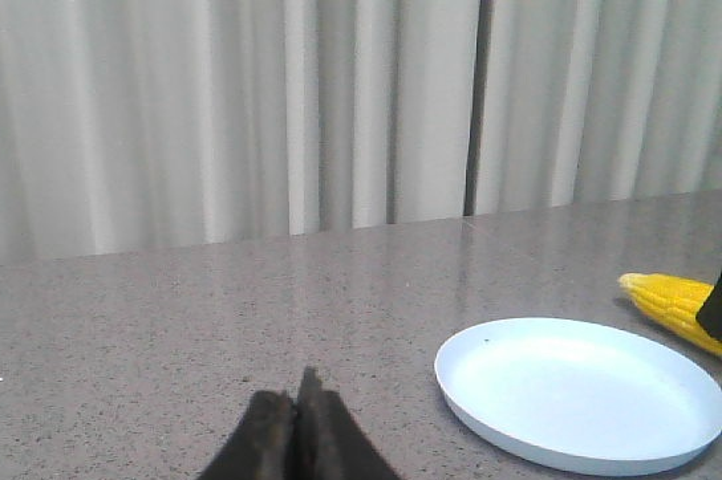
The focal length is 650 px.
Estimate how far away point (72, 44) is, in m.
0.691
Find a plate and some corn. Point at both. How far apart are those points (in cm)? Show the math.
Plate: at (591, 398), depth ≈ 45.5 cm
Corn: at (666, 299), depth ≈ 55.3 cm
Difference in the image plane ≈ 12.6 cm
Depth difference = 55.3 - 45.5 = 9.8 cm
Straight-line distance = √(difference in the image plane² + depth difference²) = √(12.6² + 9.8²) = 16.0 cm
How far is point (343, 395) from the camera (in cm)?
47.0
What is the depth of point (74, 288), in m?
0.679
